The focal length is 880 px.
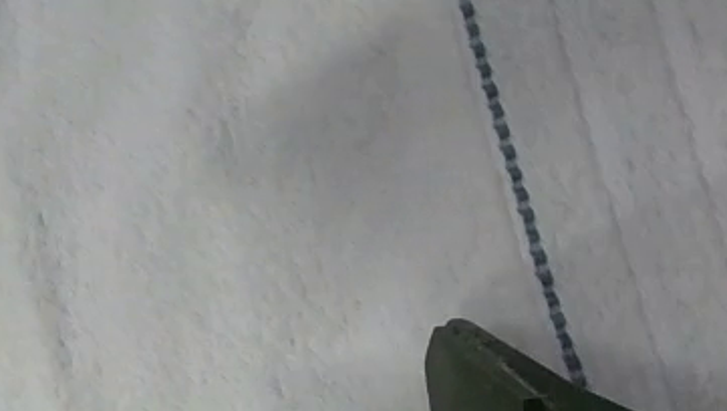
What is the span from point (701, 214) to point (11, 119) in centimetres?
17.1

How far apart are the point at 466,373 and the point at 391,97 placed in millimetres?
66

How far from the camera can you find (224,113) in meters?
0.195

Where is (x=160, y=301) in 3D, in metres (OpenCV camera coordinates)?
(-0.049, 0.023, 0.205)

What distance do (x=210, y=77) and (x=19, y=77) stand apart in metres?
0.066

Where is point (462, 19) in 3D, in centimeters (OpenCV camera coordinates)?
(1.8, -3.5, 16.9)

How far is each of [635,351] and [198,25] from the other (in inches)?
4.52

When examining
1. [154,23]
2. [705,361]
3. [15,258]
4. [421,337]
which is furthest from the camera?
[15,258]

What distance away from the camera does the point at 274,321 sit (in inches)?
7.45

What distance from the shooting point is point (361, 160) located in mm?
179

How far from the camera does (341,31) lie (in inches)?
7.12

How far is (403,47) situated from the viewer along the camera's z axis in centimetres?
17.4

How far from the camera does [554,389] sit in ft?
0.360

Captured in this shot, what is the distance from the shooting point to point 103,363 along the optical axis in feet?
0.701

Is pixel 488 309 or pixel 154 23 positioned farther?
pixel 154 23

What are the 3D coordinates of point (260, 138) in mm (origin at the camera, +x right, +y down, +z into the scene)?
(-23, -15, 191)

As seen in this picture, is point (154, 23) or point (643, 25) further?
point (154, 23)

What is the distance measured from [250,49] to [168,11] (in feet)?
0.086

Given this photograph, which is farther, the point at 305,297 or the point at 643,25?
the point at 305,297

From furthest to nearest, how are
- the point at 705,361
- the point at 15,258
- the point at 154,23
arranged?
the point at 15,258 > the point at 154,23 > the point at 705,361

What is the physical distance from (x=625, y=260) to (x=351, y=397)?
0.061 meters

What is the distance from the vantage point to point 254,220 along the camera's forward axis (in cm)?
19.2

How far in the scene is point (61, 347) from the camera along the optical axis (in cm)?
22.1
